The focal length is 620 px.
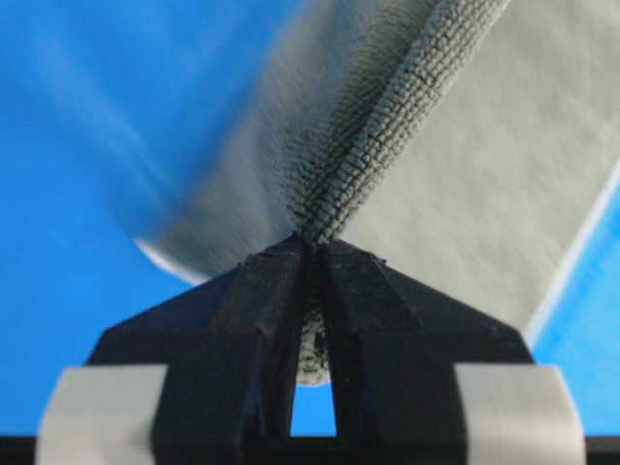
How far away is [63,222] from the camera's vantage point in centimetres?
29.8

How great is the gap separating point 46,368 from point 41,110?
0.124 meters

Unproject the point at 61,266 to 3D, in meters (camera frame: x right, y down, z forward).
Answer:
(-0.116, 0.019, 0.300)

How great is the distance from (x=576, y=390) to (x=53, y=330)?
299 mm

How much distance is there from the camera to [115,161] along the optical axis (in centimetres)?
29.8

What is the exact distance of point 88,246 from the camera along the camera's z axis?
301mm

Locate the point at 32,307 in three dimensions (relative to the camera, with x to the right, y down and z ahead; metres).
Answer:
(-0.130, 0.038, 0.299)

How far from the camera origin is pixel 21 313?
0.298 meters

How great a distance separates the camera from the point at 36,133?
29.2 cm

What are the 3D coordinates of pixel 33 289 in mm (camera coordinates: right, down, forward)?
(-129, 30, 299)

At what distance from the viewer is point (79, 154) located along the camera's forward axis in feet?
0.971

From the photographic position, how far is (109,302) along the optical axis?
0.999ft

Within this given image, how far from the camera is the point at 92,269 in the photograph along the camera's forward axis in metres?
0.302

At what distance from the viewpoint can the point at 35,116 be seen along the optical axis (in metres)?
0.291
